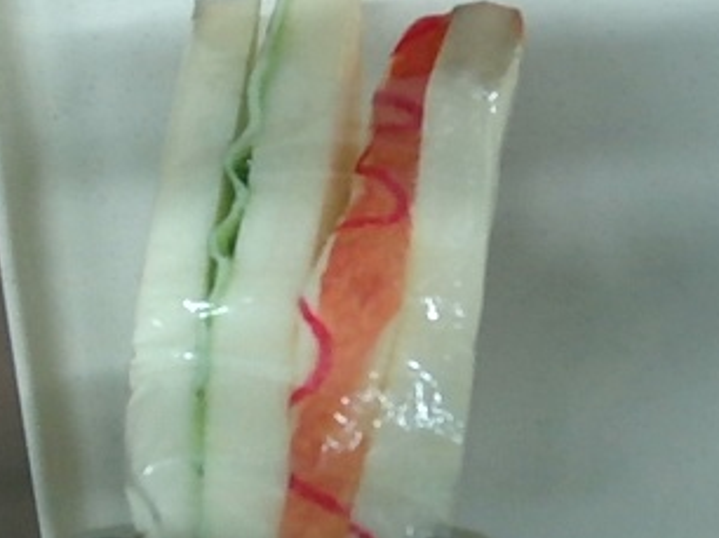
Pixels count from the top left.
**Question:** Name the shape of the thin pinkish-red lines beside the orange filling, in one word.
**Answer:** Curved

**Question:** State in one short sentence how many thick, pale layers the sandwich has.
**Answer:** The sandwich has three thick, pale layers.

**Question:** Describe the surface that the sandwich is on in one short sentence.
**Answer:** The sandwich is on a plain, pale grey or off-white surface with a straight edge visible on the left.

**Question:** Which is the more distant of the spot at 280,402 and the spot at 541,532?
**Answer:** the spot at 541,532

